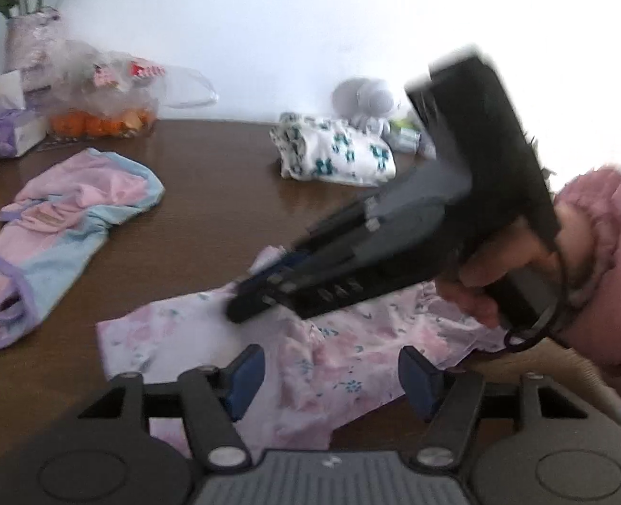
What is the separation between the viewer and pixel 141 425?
6.6cm

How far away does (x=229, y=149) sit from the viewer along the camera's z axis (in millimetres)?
528

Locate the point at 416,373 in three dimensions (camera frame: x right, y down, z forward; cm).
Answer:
(3.6, 4.2, 11.3)

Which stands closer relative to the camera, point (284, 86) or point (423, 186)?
point (423, 186)

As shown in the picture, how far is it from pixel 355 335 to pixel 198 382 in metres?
0.179

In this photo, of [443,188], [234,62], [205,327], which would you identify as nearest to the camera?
[443,188]

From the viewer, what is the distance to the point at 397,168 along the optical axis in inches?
23.37

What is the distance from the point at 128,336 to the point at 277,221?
21.9cm

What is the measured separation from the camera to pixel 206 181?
43.2 centimetres

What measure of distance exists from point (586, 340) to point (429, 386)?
165 mm

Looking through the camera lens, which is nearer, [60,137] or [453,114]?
[453,114]

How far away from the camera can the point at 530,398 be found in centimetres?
7.2

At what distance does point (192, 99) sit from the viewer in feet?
1.695

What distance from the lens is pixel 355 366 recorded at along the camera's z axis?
0.222 m

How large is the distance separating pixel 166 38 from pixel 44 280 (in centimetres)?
53.0

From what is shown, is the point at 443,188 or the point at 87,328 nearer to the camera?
the point at 443,188

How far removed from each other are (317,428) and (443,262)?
119 mm

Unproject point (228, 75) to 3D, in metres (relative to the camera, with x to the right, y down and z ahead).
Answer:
(-0.163, -0.343, 0.614)

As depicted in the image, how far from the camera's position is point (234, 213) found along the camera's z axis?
379mm

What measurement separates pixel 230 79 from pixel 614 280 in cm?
67.5

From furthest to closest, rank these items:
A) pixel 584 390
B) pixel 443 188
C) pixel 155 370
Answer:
pixel 584 390, pixel 155 370, pixel 443 188

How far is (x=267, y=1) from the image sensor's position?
1.769ft

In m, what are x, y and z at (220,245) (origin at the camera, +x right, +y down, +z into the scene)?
(-0.086, -0.007, 0.331)
